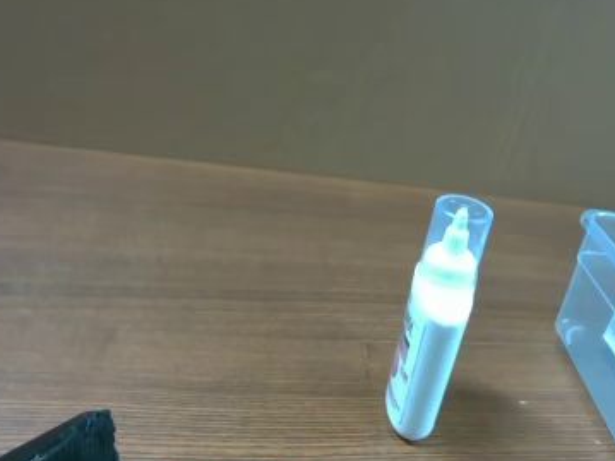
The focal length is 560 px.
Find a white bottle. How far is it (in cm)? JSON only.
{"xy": [446, 273], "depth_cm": 27.5}
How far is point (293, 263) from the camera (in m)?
0.449
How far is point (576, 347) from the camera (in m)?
0.396
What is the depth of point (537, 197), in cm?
66.6
